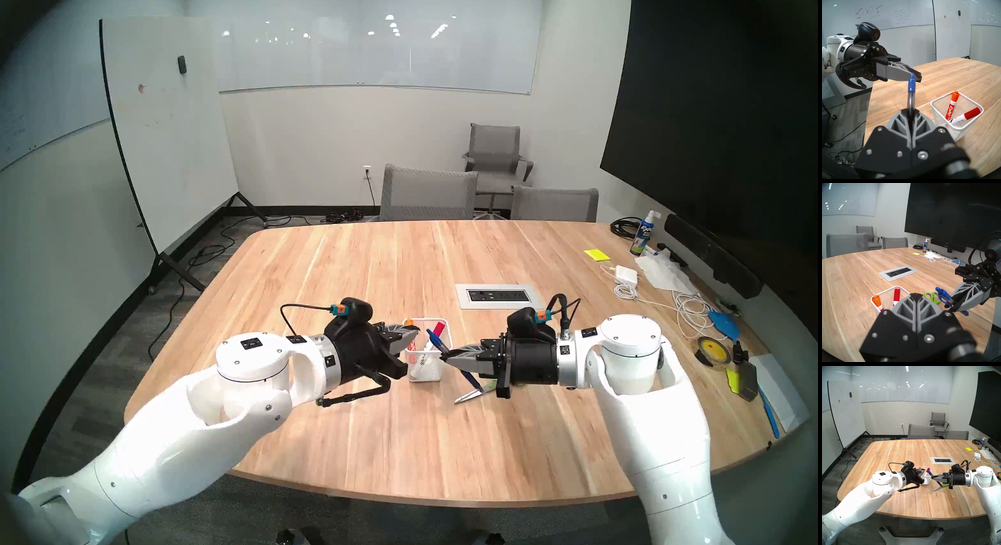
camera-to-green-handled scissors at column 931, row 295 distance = 40.0 centimetres
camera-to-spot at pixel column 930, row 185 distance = 93.8 centimetres
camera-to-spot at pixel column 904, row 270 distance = 61.2 centimetres
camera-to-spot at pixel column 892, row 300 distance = 27.6 centimetres
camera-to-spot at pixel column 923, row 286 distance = 48.0 centimetres
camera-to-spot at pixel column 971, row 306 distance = 12.9 centimetres
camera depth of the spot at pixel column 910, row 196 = 118.7 centimetres
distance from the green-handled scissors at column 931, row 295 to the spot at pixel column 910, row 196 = 150.7 centimetres
